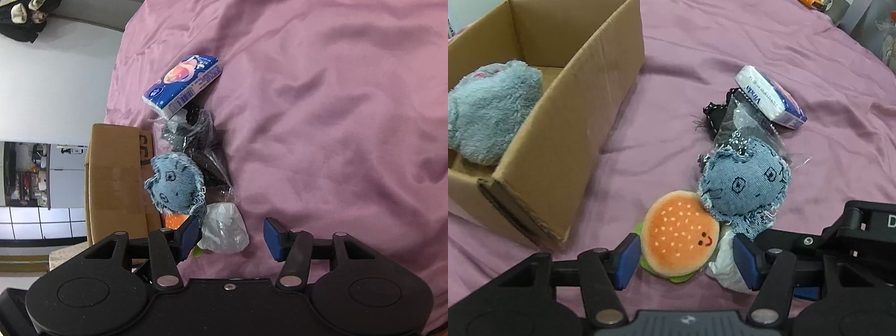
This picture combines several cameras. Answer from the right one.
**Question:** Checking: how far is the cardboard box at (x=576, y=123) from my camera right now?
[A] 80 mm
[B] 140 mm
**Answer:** B

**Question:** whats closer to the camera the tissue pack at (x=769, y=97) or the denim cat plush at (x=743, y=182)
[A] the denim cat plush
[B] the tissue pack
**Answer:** A

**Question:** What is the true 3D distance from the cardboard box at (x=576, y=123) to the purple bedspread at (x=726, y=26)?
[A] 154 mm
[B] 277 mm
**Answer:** B

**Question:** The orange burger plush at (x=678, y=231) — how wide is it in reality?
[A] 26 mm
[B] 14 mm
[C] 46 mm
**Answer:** C

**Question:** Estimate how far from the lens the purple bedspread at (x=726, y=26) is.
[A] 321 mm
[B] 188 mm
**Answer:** A

